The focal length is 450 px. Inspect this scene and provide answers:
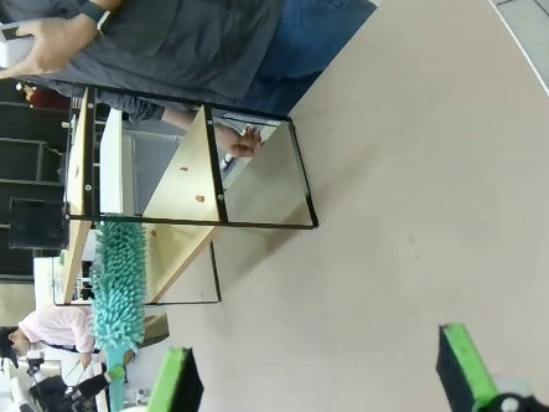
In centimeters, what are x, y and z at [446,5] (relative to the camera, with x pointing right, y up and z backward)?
(20.0, 23.8, -46.1)

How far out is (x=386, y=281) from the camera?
53.5 centimetres

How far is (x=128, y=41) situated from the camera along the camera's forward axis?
2.392 feet

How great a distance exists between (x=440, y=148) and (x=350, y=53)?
0.226m

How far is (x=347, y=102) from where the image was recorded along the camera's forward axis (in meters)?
0.617

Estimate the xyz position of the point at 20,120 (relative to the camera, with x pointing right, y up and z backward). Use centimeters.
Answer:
(-396.5, 131.0, -604.9)

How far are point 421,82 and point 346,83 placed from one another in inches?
5.82

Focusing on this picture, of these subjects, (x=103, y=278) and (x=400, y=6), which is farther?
(x=103, y=278)

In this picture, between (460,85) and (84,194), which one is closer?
(460,85)

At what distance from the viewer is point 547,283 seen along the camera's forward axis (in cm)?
35.0

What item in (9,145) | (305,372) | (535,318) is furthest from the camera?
(9,145)

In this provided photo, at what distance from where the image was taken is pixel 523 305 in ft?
1.214

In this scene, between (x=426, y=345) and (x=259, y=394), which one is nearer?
(x=426, y=345)

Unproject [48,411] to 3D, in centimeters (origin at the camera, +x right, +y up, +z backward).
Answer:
(-40.1, -35.5, -65.2)

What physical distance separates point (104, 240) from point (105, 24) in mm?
416

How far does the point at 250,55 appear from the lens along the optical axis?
83.2 centimetres

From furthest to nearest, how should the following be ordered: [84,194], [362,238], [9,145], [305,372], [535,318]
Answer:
[9,145] > [305,372] > [362,238] > [84,194] > [535,318]

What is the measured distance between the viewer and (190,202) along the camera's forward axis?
0.680 m

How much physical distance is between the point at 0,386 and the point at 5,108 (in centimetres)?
408.8

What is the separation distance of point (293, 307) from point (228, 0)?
0.559 metres

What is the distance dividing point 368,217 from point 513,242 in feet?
0.703

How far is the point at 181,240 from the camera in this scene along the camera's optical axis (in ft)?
2.340

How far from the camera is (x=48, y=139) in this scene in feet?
20.448
